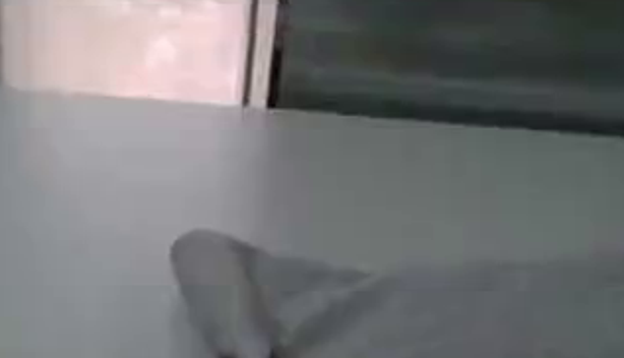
depth from camera for pixel <447, 91>
Report lengths in centimeters.
118.1cm
depth from camera for the shirt located at <565, 357>
Report lengths in centimeters.
27.9cm
depth from camera for pixel <148, 63>
Report lengths in centimeters.
169.2cm
depth from camera for pixel <455, 146>
Report lengths in centimeters.
57.6cm
